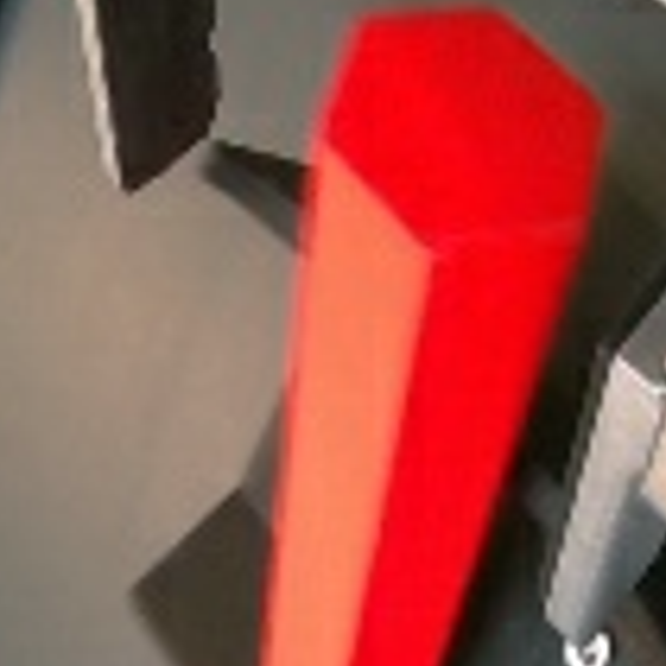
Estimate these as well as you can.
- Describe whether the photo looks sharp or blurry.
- Blurry and low-resolution
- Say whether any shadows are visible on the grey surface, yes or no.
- Yes
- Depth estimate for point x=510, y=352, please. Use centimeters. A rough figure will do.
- Around 14cm.
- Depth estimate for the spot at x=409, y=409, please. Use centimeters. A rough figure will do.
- Around 14cm.
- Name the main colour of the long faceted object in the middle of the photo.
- Red
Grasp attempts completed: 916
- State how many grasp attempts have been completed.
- 916 grasp attempts
